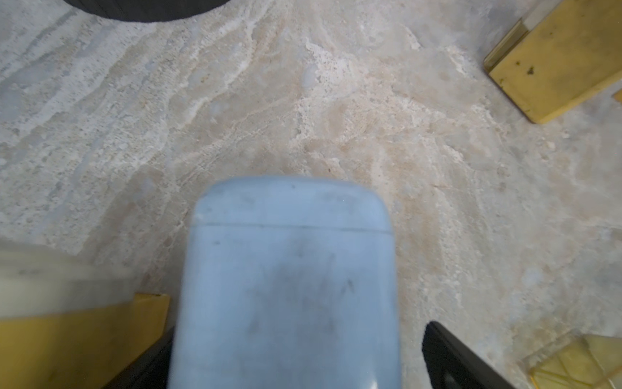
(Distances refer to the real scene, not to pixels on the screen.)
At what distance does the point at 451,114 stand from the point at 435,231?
8.1 cm

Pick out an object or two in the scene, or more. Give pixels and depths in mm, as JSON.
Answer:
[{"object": "blue pencil sharpener", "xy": [286, 273], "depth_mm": 55}]

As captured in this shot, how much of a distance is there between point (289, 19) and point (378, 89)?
8.4 cm

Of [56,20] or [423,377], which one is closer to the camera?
[423,377]

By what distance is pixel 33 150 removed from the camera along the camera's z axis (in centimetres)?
13.6

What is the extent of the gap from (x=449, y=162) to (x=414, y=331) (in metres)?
0.100

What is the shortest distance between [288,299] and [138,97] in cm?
16.3

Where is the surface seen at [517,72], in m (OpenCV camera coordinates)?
(0.141, -0.078, 0.167)

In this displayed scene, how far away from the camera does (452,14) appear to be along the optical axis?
0.201m

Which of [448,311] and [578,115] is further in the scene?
[578,115]

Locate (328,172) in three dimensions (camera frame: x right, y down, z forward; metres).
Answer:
(0.011, -0.012, 0.150)

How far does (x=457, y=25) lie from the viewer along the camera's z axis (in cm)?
19.7

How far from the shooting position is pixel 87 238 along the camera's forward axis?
12.6cm

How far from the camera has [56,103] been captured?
0.145 meters

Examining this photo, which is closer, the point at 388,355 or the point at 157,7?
the point at 388,355

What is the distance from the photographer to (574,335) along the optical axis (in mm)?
137

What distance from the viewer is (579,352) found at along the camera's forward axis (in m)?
0.133

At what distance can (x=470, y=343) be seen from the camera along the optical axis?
13.0cm
